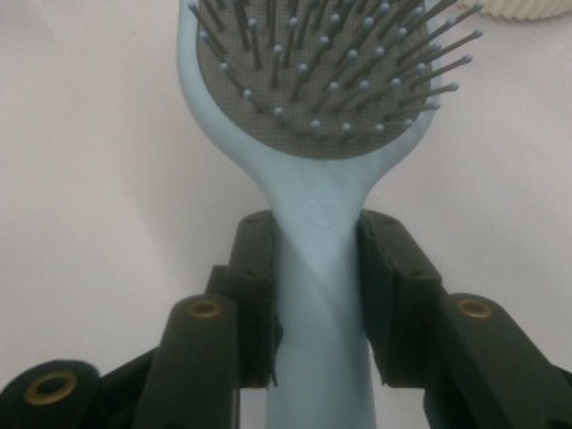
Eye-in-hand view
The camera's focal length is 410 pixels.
Report the depth value at the hairbrush @ x=315, y=133.
around 10.4 centimetres

